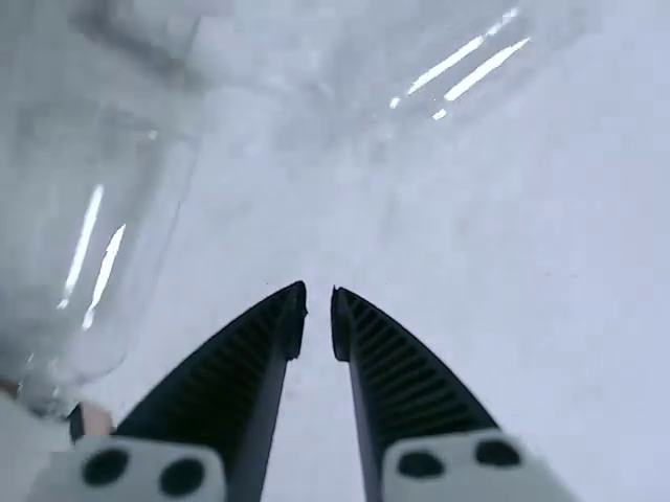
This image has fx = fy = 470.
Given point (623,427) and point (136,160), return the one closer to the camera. That's point (136,160).
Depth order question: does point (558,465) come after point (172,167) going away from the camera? Yep
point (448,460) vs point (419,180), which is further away Point (419,180) sits farther back.
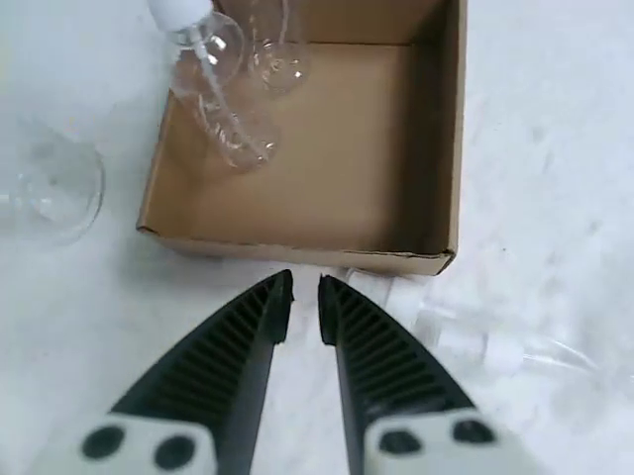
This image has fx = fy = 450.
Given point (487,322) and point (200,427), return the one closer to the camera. That's point (200,427).
